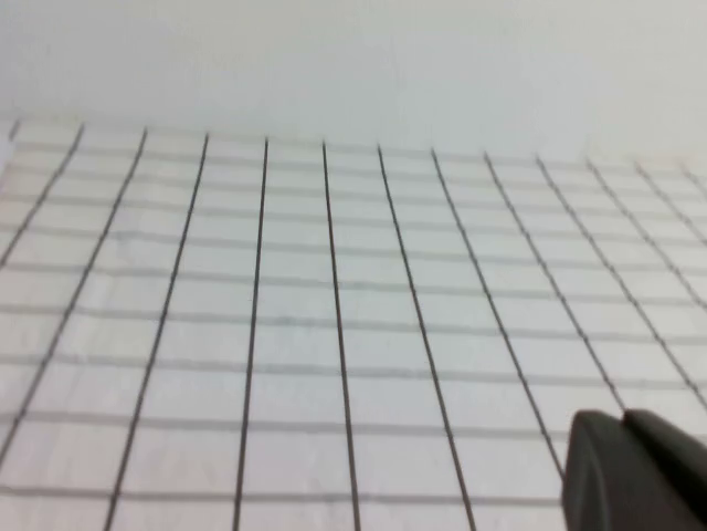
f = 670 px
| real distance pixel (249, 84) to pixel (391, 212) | 16.3 cm. |
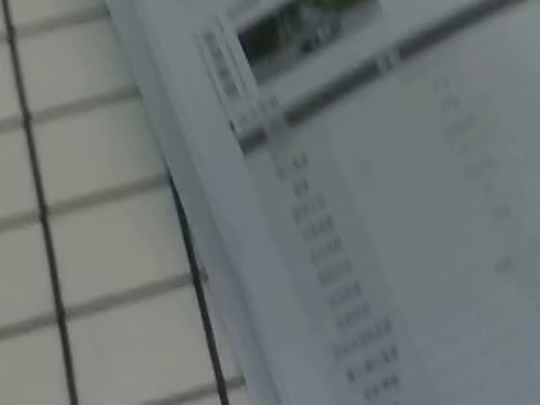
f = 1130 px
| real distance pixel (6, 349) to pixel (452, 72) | 18.2 cm. |
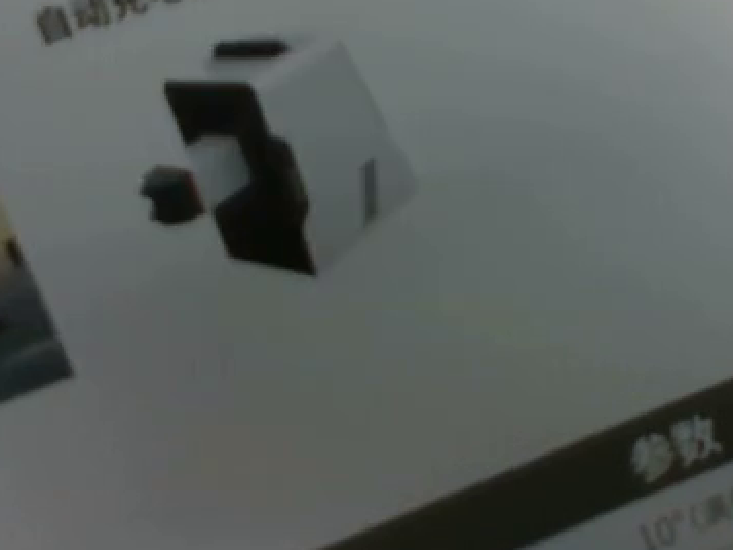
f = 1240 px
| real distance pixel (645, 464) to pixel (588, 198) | 2.9 cm. |
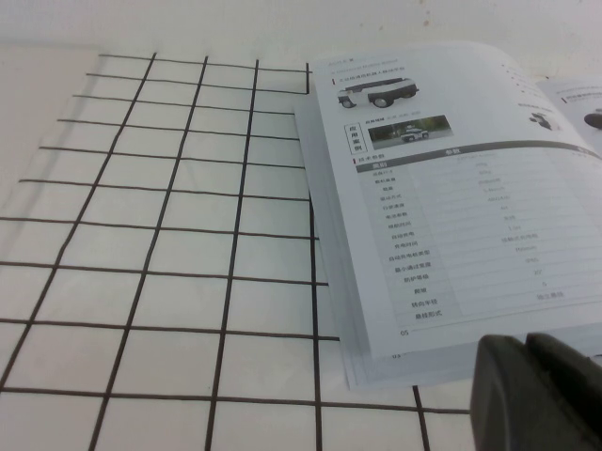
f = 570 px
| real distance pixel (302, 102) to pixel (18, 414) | 30.9 cm. |
